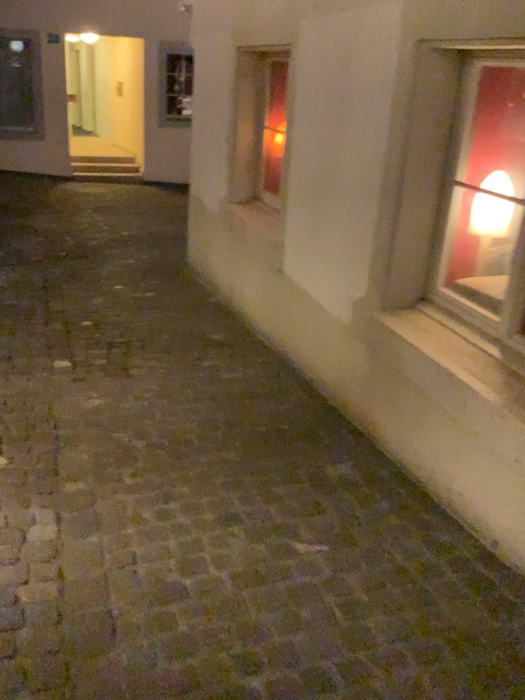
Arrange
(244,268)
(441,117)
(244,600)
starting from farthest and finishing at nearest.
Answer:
(244,268) > (441,117) > (244,600)

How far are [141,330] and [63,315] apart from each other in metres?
0.67

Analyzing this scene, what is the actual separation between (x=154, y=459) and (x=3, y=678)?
3.76 feet

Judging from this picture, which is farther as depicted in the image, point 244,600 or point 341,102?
point 341,102

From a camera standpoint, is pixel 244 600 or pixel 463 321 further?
pixel 463 321

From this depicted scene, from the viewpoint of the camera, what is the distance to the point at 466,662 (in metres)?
1.68

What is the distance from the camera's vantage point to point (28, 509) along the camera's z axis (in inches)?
91.7

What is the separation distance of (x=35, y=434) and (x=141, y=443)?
472 mm

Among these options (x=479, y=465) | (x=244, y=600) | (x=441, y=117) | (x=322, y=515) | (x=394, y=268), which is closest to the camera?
(x=244, y=600)

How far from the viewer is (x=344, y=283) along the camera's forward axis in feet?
10.2

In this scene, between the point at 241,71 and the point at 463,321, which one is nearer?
the point at 463,321

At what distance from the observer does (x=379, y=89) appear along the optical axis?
8.68 ft

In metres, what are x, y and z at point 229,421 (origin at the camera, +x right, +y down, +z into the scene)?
(-0.15, 0.32, 3.04)

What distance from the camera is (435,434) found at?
7.84 feet

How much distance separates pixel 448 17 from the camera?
220 cm

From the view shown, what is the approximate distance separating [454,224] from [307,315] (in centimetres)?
104

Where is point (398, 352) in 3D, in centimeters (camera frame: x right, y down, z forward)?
(53, 1, 259)

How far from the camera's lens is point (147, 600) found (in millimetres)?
1900

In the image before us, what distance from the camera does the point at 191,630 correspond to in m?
1.78

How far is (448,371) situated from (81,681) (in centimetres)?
144

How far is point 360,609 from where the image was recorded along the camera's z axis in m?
1.87

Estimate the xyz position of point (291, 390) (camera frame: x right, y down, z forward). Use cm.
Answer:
(15, 20, 341)

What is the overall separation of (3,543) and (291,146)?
247 cm
